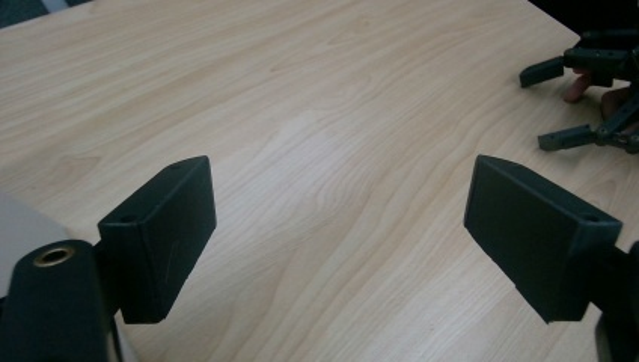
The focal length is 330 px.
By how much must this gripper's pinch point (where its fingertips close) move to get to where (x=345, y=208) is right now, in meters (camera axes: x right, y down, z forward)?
(0.012, 0.021, 0.160)

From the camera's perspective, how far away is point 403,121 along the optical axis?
1.058 feet

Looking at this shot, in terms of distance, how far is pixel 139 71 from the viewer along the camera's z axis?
12.23 inches

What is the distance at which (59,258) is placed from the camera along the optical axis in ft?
0.22

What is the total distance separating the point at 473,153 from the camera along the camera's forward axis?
0.32 metres

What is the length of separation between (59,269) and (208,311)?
178 mm

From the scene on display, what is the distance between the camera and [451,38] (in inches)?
15.53

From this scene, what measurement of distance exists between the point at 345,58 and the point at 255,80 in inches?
4.03

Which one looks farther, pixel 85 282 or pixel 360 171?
pixel 360 171

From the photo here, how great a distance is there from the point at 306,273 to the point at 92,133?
8.40 inches

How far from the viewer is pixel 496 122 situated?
34.0 centimetres

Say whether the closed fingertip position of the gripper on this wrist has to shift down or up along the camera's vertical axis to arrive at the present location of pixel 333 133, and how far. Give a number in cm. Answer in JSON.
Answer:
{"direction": "up", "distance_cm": 4.6}

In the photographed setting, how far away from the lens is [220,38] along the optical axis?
34.5 cm

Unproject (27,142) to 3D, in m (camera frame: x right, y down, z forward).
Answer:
(-0.235, -0.031, 0.261)

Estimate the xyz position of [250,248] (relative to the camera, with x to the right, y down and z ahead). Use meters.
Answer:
(-0.052, 0.050, 0.246)

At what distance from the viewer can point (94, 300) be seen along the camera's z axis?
55 millimetres

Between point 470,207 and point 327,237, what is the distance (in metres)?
0.17

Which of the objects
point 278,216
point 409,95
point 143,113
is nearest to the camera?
point 278,216

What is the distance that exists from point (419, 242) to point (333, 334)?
0.10 meters

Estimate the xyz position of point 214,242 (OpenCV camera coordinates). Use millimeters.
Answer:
(-78, 45, 244)

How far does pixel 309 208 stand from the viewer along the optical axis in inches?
10.53

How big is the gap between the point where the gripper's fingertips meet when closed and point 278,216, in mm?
157

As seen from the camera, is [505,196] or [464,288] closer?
[505,196]

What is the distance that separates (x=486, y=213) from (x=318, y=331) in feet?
0.56

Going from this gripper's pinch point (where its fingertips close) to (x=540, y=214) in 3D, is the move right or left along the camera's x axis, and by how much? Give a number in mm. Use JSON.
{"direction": "right", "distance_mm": 41}

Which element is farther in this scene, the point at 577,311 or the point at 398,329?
the point at 398,329

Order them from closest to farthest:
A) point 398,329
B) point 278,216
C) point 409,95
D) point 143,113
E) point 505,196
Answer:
point 505,196 → point 398,329 → point 278,216 → point 143,113 → point 409,95
